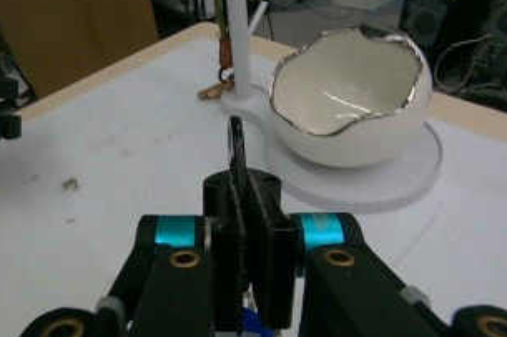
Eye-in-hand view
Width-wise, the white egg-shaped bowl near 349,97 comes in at 12.8cm.
